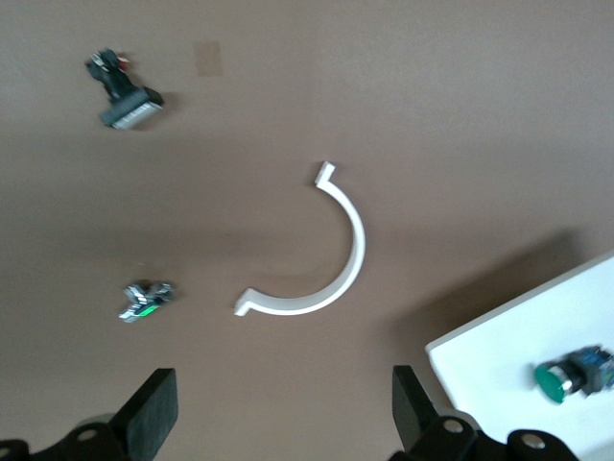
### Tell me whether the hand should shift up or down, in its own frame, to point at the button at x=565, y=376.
down

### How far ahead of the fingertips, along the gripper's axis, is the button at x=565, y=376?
22.4 cm

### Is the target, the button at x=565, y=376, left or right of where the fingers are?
right

